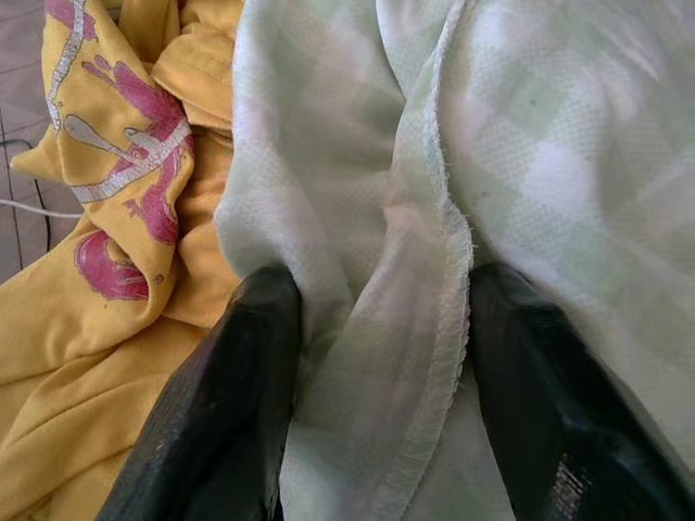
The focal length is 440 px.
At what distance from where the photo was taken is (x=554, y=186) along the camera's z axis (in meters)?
0.091

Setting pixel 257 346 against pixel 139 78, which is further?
pixel 139 78

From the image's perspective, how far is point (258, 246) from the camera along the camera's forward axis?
0.314ft

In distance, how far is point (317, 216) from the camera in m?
0.097

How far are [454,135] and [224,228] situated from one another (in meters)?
0.055

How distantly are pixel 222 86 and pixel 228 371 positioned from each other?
12.3 cm

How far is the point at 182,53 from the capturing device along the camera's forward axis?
163 millimetres

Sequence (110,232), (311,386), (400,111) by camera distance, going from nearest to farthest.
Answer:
1. (311,386)
2. (400,111)
3. (110,232)

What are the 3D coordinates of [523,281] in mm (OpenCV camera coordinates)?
(35, 5, 87)

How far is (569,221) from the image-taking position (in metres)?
0.090

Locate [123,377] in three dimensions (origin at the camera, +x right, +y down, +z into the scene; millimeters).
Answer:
(-72, 39, 141)

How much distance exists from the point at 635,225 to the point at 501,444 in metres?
0.056

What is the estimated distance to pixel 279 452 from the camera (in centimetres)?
7.5

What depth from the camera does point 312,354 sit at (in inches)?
3.67

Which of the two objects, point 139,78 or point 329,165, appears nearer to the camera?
point 329,165

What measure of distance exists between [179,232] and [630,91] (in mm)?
136

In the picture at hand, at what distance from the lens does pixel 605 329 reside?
88 millimetres

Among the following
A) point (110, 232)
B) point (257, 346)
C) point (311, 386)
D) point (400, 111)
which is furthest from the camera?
point (110, 232)

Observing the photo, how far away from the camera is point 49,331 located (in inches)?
5.78

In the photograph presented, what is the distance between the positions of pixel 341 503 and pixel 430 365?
3.2cm

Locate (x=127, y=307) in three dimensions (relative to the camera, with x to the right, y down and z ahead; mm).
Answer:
(-73, 17, 145)

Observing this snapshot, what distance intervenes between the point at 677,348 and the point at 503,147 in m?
0.056
